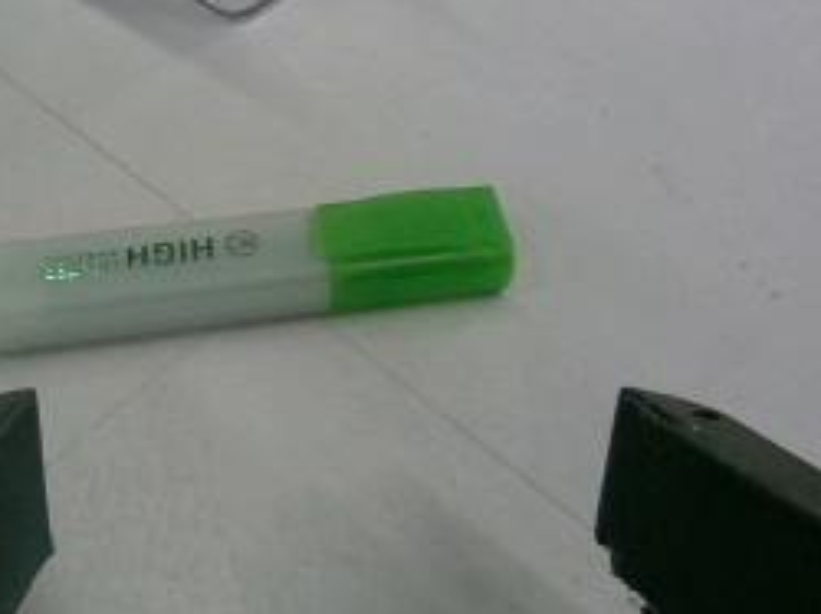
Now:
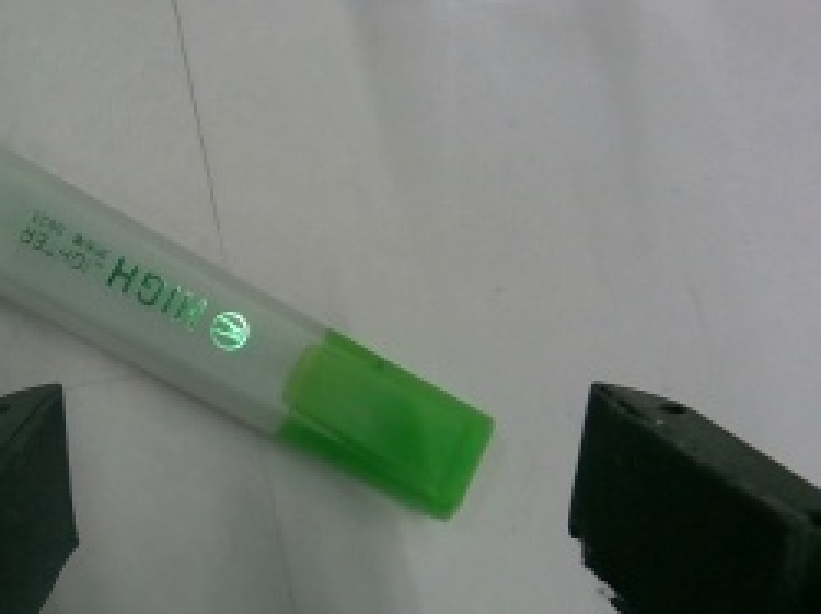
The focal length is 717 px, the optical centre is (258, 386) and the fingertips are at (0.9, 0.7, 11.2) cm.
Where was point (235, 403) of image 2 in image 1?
[281, 293]
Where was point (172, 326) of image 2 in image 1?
[197, 266]
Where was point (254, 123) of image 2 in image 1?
[170, 151]
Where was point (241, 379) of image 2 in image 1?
[274, 267]
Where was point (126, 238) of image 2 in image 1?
[124, 237]
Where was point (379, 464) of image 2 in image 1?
[427, 258]
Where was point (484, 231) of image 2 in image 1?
[383, 111]
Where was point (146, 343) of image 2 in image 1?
[185, 288]
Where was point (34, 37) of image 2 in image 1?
out of view
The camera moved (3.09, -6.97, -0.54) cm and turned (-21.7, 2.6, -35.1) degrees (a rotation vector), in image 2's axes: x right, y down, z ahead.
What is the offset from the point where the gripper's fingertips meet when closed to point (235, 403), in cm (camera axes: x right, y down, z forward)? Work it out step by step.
In image 1: (281, 293)
Lens distortion: small
With the camera's turn undone = (281, 293) rotated by (21.7, -2.6, 35.1) degrees = (394, 32)
Parallax in y = 32 - 403 = -371 px
Pixels from centre = 32 - 386 = -354 px
Depth = (focal length × move down - pixels from centre × move ahead) / parallax = (717 × (-6.97) - (-354) × (-0.54)) / (-371) = (-4997.49 - 191.16) / (-371) = -5188.65 / (-371) = 14.0 cm
Right of the camera = (x - centre x) × depth / focal length = (235 - 258) × 14.0 / 717 = -0.4 cm
Down from the camera = (y - centre y) × depth / focal length = (403 - 386) × 14.0 / 717 = 0.3 cm
From the fingertips = (right, down, depth) - fingertips = (-0.4, 0.3, 14.0) - (0.9, 0.7, 11.2) = (-1.3, -0.4, 2.8) cm
Between the fingers? no
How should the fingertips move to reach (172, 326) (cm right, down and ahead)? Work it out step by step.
In image 1: (197, 266)
Lens distortion: small
With the camera's turn undone = (197, 266) rotated by (21.7, -2.6, 35.1) degrees = (337, -57)
Parallax in y = -57 - 326 = -383 px
Pixels from centre = -57 - 386 = -443 px
Depth = (focal length × move down - pixels from centre × move ahead) / parallax = (717 × (-6.97) - (-443) × (-0.54)) / (-383) = (-4997.49 - 239.22) / (-383) = -5236.71 / (-383) = 13.7 cm
Right of the camera = (x - centre x) × depth / focal length = (172 - 258) × 13.7 / 717 = -1.6 cm
Down from the camera = (y - centre y) × depth / focal length = (326 - 386) × 13.7 / 717 = -1.1 cm
From the fingertips = (right, down, depth) - fingertips = (-1.6, -1.1, 13.7) - (0.9, 0.7, 11.2) = (-2.5, -1.8, 2.5) cm
Between the fingers? no
